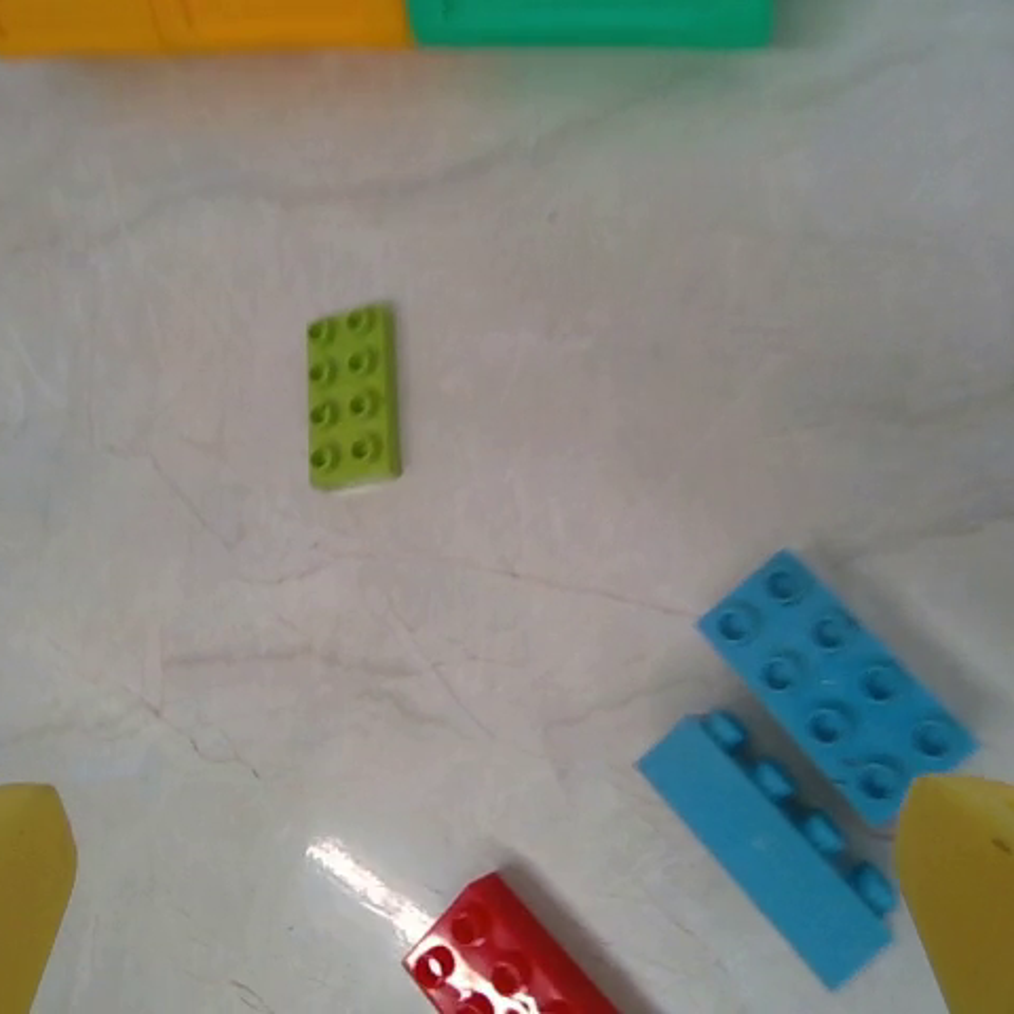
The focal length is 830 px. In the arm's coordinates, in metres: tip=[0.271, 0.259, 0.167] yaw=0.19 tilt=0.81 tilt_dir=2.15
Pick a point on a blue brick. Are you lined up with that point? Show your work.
Blue brick: at (865, 719)
Spot straight below the gripper: (665, 777)
Gap right in the image ~ 0.047 m
Gap up in the image ~ 0.013 m
Image right, in the arm's axes = (cos(yaw), sin(yaw)) = (cos(0.19), sin(0.19)) = (0.982, 0.189)
Image up, in the arm's axes = (-sin(yaw), cos(yaw)) = (-0.189, 0.982)
Move = gap right * image right + gap up * image up = 0.047 * (0.982, 0.189) + 0.013 * (-0.189, 0.982) = (0.044, 0.022) m
Goal = tip + move = (0.271, 0.259) + (0.044, 0.022) = (0.315, 0.281) m
Distance to move = sqrt(0.044**2 + 0.022**2) = 0.049 m
Lined up (within 0.02 m)? 0.049 >= 0.02, so no
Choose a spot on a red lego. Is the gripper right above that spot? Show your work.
Red lego: at (489, 960)
Spot straight below the gripper: (665, 777)
Gap right in the image ~ -0.053 m
Gap up in the image ~ -0.048 m
Image right, in the arm's axes = (cos(yaw), sin(yaw)) = (cos(0.19), sin(0.19)) = (0.982, 0.189)
Image up, in the arm's axes = (-sin(yaw), cos(yaw)) = (-0.189, 0.982)
Move = gap right * image right + gap up * image up = -0.053 * (0.982, 0.189) + (-0.048) * (-0.189, 0.982) = (-0.043, -0.057) m
Goal = tip + move = (0.271, 0.259) + (-0.043, -0.057) = (0.228, 0.202) m
Distance to move = sqrt((-0.043)**2 + (-0.057)**2) = 0.071 m
Lined up (within 0.02 m)? 0.071 >= 0.02, so no
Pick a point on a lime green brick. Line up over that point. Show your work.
Lime green brick: at (353, 360)
Spot straight below the gripper: (665, 777)
Gap right in the image ~ -0.101 m
Gap up in the image ~ 0.140 m
Image right, in the arm's axes = (cos(yaw), sin(yaw)) = (cos(0.19), sin(0.19)) = (0.982, 0.189)
Image up, in the arm's axes = (-sin(yaw), cos(yaw)) = (-0.189, 0.982)
Move = gap right * image right + gap up * image up = -0.101 * (0.982, 0.189) + 0.140 * (-0.189, 0.982) = (-0.126, 0.118) m
Goal = tip + move = (0.271, 0.259) + (-0.126, 0.118) = (0.145, 0.377) m
Distance to move = sqrt((-0.126)**2 + 0.118**2) = 0.173 m
Lined up already (within 0.02 m)? 0.173 >= 0.02, so no
